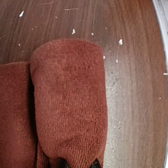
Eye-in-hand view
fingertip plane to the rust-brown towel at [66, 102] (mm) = 10
